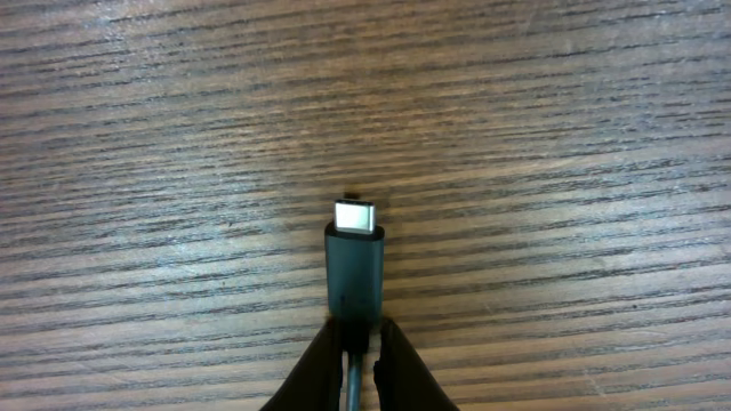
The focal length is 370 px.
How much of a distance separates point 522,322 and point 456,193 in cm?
4.1

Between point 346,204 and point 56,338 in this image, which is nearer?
point 346,204

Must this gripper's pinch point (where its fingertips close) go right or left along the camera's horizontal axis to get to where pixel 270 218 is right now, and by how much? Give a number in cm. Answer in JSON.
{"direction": "left", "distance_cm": 1.9}

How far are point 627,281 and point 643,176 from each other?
0.027m

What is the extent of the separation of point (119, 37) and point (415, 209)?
61 mm

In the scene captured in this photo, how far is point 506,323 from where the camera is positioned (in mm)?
92

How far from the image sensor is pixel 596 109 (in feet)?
0.216

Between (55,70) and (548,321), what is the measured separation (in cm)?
11.6

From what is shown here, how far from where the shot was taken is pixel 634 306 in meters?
0.088

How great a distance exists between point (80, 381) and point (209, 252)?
0.215 feet

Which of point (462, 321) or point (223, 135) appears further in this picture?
point (462, 321)

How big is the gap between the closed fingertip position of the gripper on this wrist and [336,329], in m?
0.012

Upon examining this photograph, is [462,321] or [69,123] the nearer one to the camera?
[69,123]

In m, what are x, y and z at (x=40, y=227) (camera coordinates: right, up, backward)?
(-0.070, -0.005, -0.080)

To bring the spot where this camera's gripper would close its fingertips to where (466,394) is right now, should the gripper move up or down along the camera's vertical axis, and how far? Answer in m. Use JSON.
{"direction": "down", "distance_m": 0.019}

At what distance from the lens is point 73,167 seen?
0.073 m

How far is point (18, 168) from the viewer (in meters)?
0.074

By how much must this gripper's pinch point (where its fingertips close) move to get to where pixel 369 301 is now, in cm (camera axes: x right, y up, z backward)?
(0.2, 1.3, 1.1)

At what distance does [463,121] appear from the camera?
6.8 cm

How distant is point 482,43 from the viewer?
0.201ft

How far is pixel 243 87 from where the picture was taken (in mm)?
65

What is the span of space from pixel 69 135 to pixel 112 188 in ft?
0.040

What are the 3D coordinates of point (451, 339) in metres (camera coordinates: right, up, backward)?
(0.023, -0.035, -0.094)

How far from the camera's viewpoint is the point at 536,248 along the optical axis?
80 mm

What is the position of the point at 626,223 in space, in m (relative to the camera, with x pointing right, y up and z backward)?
(0.056, -0.004, -0.077)
